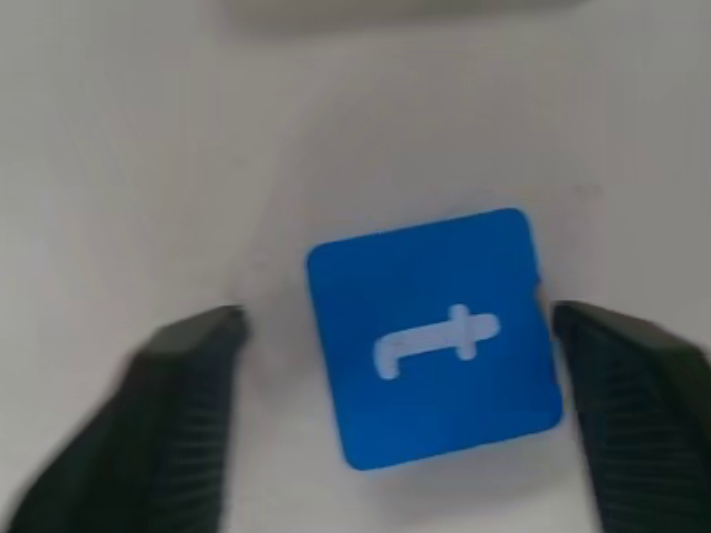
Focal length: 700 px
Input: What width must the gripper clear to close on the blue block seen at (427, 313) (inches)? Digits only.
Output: 1.2
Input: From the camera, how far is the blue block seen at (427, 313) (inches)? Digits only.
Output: 3.9
